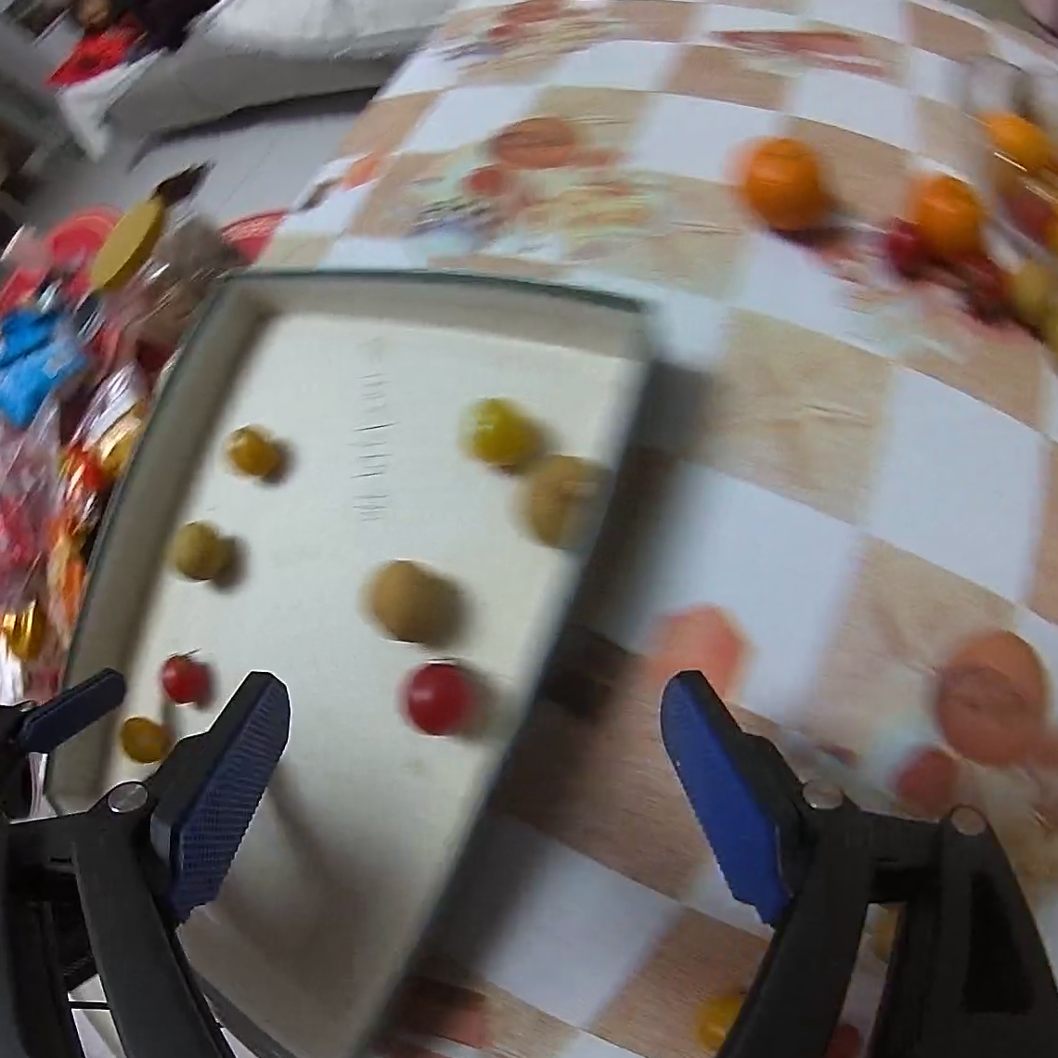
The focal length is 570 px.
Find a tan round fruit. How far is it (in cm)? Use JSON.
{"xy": [406, 599], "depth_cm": 17.2}
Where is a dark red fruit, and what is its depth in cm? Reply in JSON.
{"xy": [438, 690], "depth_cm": 16.1}
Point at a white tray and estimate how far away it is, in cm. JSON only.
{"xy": [360, 367], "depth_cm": 22.9}
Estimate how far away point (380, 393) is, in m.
0.221
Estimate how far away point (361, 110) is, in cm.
122.1
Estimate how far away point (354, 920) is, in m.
0.171
